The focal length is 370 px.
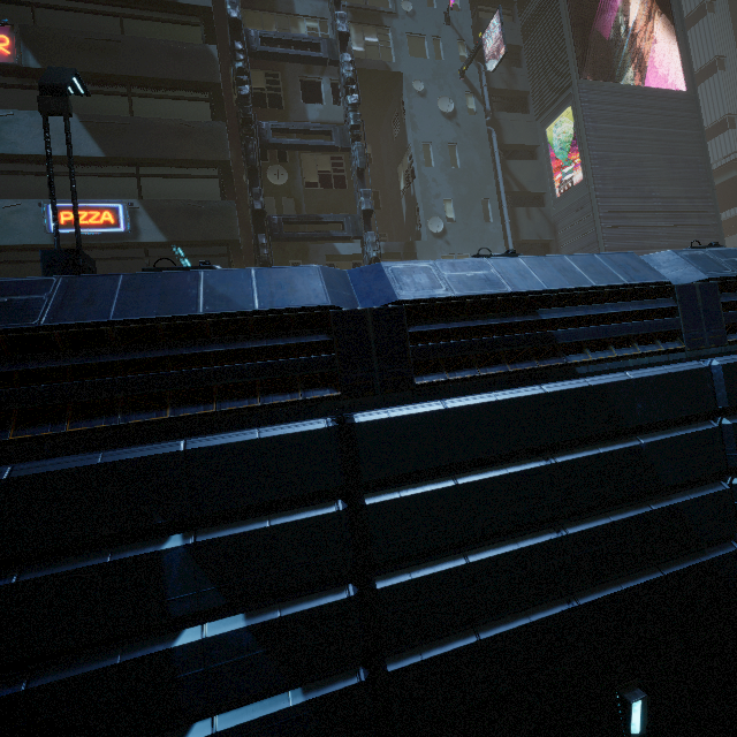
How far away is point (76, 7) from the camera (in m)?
13.0

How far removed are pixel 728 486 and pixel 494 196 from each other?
59.8 feet

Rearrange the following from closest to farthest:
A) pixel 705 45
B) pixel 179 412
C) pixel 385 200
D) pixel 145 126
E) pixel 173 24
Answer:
pixel 179 412 < pixel 145 126 < pixel 173 24 < pixel 385 200 < pixel 705 45

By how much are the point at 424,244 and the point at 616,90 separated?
1487 centimetres

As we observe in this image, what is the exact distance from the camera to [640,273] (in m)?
6.46

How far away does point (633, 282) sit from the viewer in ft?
20.4

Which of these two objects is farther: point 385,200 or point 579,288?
point 385,200

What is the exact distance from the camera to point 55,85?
650 cm

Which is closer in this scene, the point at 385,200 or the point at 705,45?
the point at 385,200

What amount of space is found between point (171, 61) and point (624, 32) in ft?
102

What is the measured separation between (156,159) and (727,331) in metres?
16.8

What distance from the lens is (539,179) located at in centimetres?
2277

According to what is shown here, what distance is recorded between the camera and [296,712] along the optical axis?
3.88 m

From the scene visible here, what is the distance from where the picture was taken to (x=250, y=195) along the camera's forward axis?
47.7ft

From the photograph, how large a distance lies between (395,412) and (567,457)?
8.30 feet

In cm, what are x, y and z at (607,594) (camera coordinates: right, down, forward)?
(322, 305, 497)

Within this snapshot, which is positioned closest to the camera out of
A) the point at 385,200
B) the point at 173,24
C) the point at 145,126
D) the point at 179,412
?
the point at 179,412

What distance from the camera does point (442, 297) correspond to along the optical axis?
5.28m

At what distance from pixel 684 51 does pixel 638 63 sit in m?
3.91

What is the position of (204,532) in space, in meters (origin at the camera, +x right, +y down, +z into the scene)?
(-1.71, 1.71, 3.84)

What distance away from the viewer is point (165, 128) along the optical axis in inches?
517

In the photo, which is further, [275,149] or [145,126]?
[275,149]

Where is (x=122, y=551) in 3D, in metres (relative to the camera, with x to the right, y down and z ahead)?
(-2.43, 1.80, 3.64)
